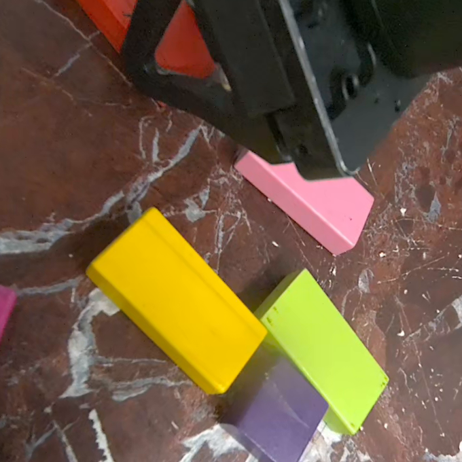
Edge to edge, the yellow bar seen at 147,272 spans 30 mm.
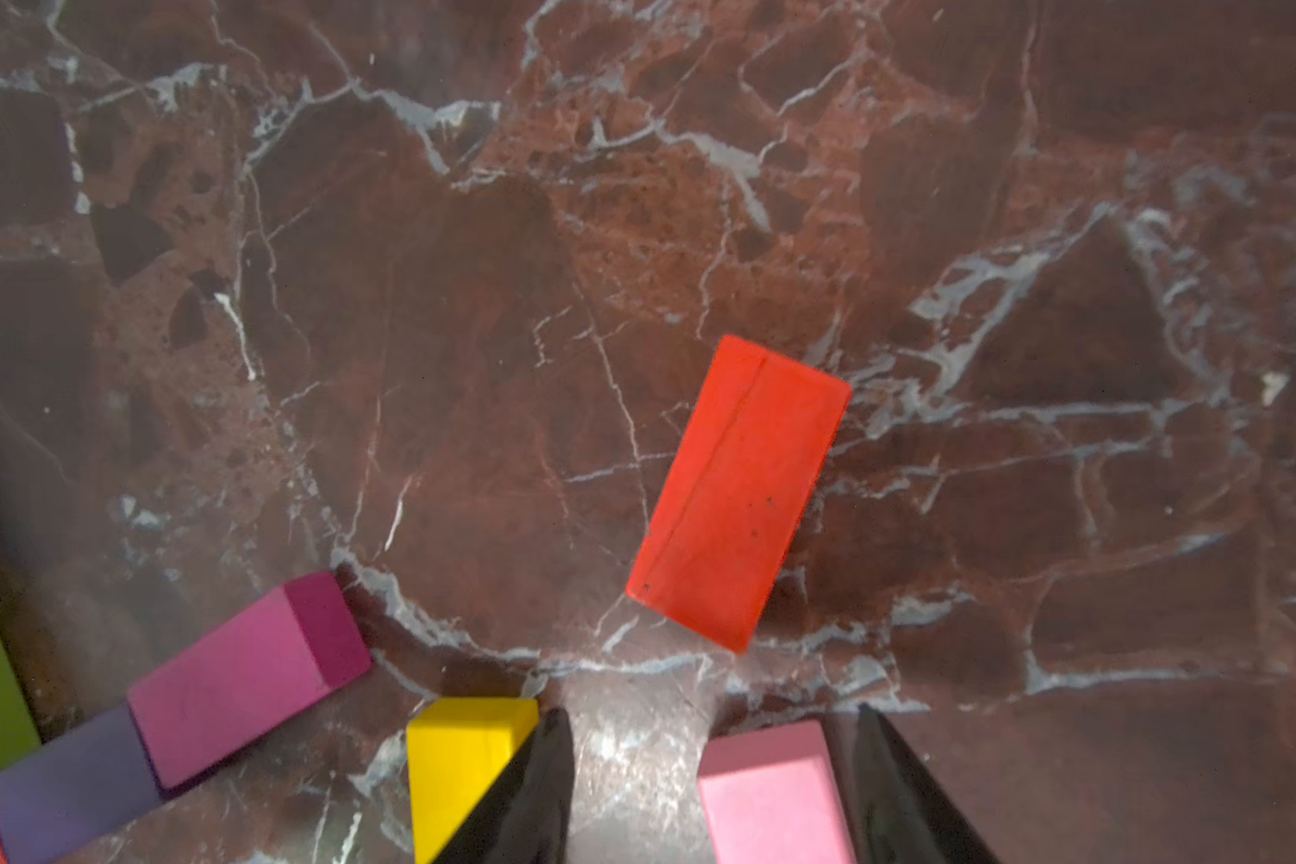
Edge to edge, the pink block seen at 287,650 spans 29 mm.
